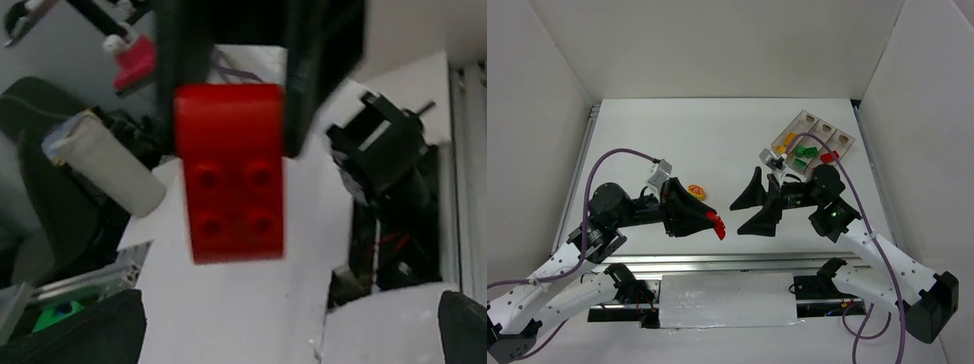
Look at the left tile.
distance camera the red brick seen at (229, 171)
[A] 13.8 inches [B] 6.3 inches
B
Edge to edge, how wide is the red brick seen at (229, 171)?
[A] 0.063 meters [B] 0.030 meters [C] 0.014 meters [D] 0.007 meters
B
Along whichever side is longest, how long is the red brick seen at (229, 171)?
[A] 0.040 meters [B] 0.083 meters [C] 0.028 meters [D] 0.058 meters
D
